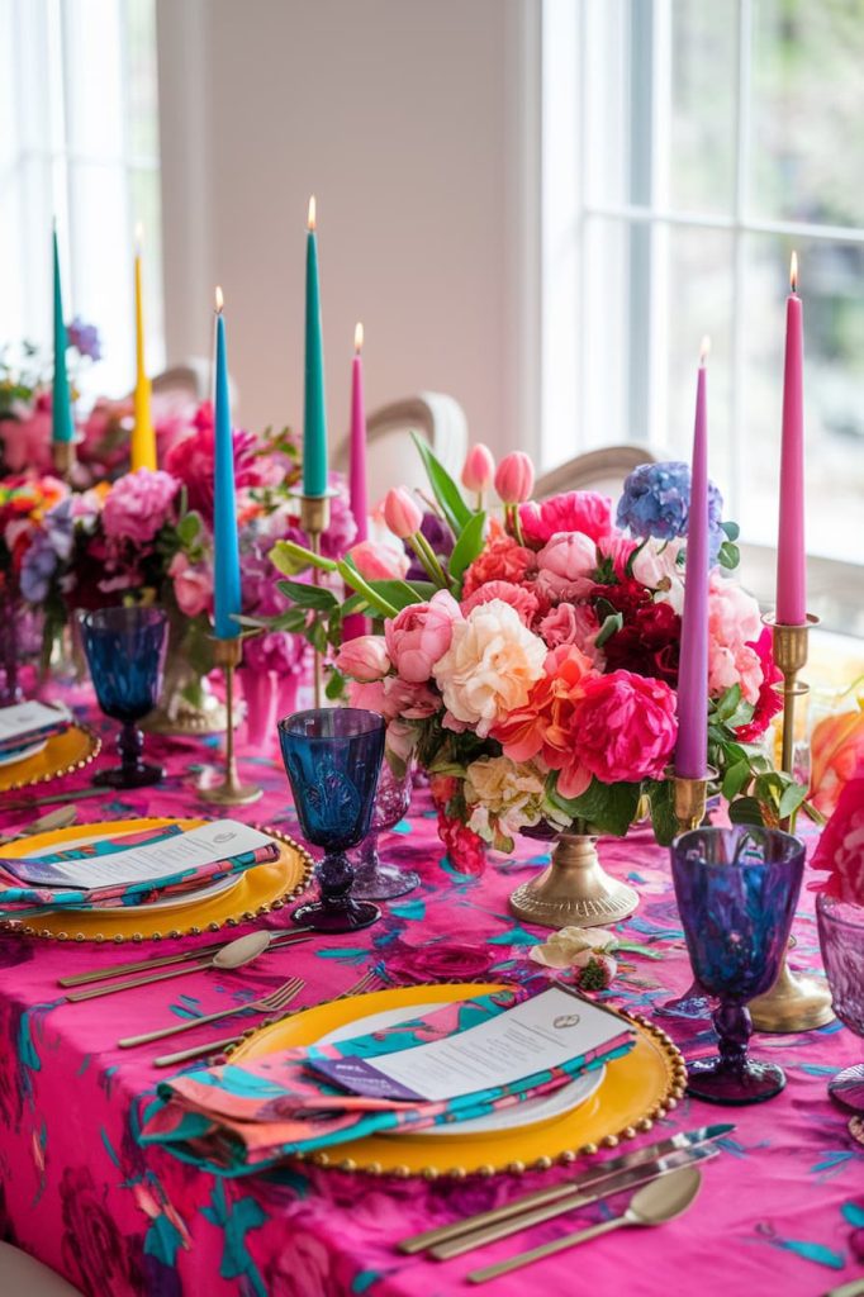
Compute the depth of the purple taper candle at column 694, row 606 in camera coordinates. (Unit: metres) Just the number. 1.86
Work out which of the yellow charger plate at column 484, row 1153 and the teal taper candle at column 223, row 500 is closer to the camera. yellow charger plate
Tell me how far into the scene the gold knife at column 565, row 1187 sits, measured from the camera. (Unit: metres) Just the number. 1.67
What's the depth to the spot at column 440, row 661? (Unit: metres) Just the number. 1.99
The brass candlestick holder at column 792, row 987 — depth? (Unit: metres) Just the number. 1.94
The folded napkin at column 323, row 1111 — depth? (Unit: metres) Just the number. 1.71
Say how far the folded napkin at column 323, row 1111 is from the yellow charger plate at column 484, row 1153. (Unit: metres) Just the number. 0.11
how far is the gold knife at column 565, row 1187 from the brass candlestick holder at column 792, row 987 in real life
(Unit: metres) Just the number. 0.33
